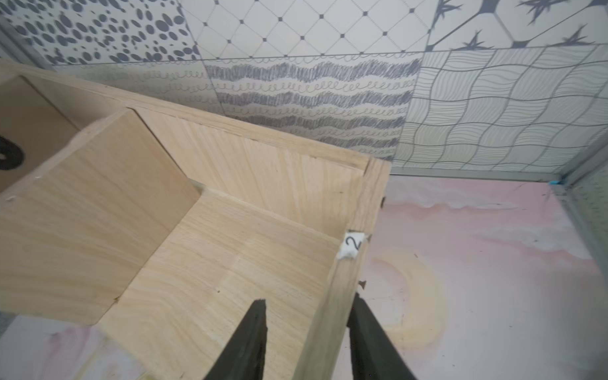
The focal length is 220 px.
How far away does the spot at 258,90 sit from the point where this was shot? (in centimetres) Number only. 46.9
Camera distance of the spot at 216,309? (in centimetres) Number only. 20.8
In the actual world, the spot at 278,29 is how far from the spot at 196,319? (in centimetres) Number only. 41.1
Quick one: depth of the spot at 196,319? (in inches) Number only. 8.1
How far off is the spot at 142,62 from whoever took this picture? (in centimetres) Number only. 47.3
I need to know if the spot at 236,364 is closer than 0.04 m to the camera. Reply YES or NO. NO
